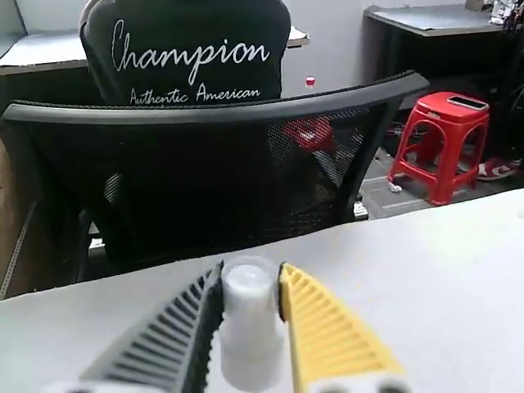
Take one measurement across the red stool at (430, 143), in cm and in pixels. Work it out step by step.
Physical size ≈ 29.9 cm
Edge pixels: (403, 134), (479, 160)
Size in pixels = sqrt((479 - 403)^2 + (160 - 134)^2) = 80 px
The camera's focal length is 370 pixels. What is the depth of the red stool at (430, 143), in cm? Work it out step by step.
Depth = focal length * physical size / size in pixels = 370 * 29.9 / 80 = 138.3 cm
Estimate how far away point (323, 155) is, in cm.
50.6
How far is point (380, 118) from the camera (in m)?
0.472
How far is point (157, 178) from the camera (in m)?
0.468
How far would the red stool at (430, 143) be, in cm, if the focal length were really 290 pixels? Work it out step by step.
Depth = focal length * physical size / size in pixels = 290 * 29.9 / 80 = 108.4 cm
